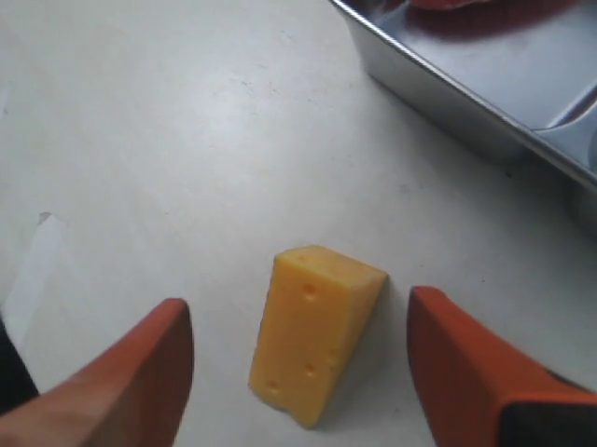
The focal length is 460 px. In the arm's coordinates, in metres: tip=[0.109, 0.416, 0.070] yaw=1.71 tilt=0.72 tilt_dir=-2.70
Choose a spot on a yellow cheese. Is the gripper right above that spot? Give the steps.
Yellow cheese: at (312, 345)
Going straight down, the gripper lands at: (328, 339)
Error right in the image ≈ -0.006 m
Error up in the image ≈ -0.001 m
Image right, in the arm's axes = (cos(yaw), sin(yaw)) = (cos(1.71), sin(1.71)) = (-0.139, 0.990)
Image up, in the arm's axes = (-sin(yaw), cos(yaw)) = (-0.990, -0.139)
Move = error right · image right + error up · image up = -0.006 · (-0.139, 0.990) + (-0.001) · (-0.990, -0.139) = (0.002, -0.006) m
Goal = tip + move = (0.109, 0.416) + (0.002, -0.006) = (0.111, 0.410) m
Distance to move = √(0.002² + (-0.006)²) = 0.006 m
Lined up (within 0.02 m)? 0.006 < 0.02, so yes
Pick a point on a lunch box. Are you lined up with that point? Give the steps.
Lunch box: at (448, 88)
Going straight down, the gripper lands at: (328, 339)
Error right in the image ≈ 0.045 m
Error up in the image ≈ 0.083 m
Image right, in the arm's axes = (cos(yaw), sin(yaw)) = (cos(1.71), sin(1.71)) = (-0.139, 0.990)
Image up, in the arm's axes = (-sin(yaw), cos(yaw)) = (-0.990, -0.139)
Move = error right · image right + error up · image up = 0.045 · (-0.139, 0.990) + 0.083 · (-0.990, -0.139) = (-0.088, 0.033) m
Goal = tip + move = (0.109, 0.416) + (-0.088, 0.033) = (0.021, 0.449) m
Distance to move = √((-0.088)² + 0.033²) = 0.094 m
Lined up (within 0.02 m)? 0.094 ≥ 0.02, so no
